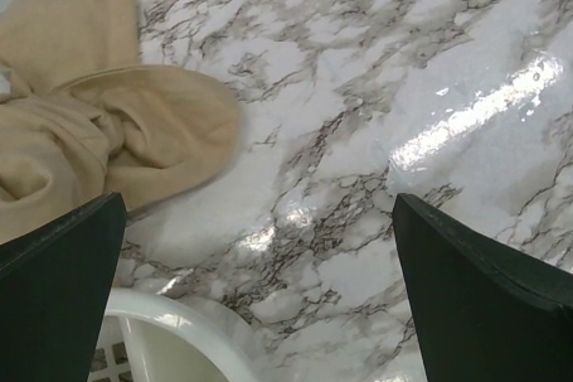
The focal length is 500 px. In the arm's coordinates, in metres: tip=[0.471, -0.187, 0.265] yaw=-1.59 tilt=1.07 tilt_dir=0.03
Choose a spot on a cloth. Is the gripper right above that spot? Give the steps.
Cloth: at (88, 124)
Spot straight below the gripper: (297, 227)
Gap right in the picture ≈ -0.143 m
Gap up in the picture ≈ 0.070 m
Picture right, in the arm's axes = (cos(yaw), sin(yaw)) = (cos(-1.59), sin(-1.59)) = (-0.019, -1.000)
Picture up, in the arm's axes = (-sin(yaw), cos(yaw)) = (1.000, -0.019)
Move = gap right × picture right + gap up × picture up = -0.143 × (-0.019, -1.000) + 0.070 × (1.000, -0.019) = (0.073, 0.142) m
Goal = tip + move = (0.471, -0.187) + (0.073, 0.142) = (0.544, -0.045) m
Length of the move = √(0.073² + 0.142²) = 0.160 m
Lined up (within 0.02 m)? 0.160 ≥ 0.02, so no
